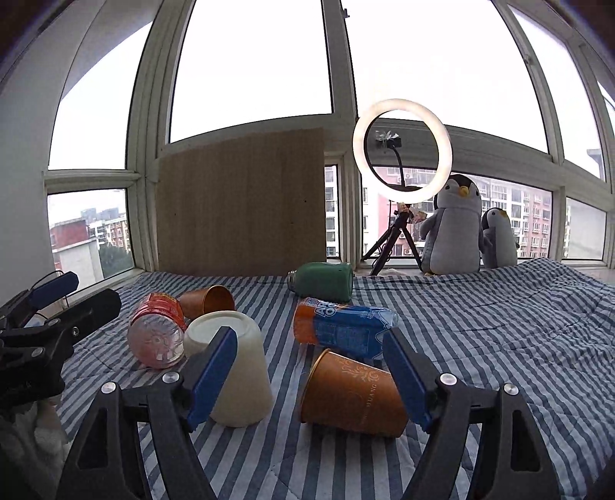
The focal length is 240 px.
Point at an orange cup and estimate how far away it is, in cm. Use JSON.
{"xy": [349, 394], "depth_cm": 15.7}
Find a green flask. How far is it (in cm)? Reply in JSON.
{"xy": [327, 282], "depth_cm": 44.0}
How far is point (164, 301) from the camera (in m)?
0.284
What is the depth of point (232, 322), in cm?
19.8
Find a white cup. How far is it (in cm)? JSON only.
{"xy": [244, 401], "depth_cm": 17.5}
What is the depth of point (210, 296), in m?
0.358
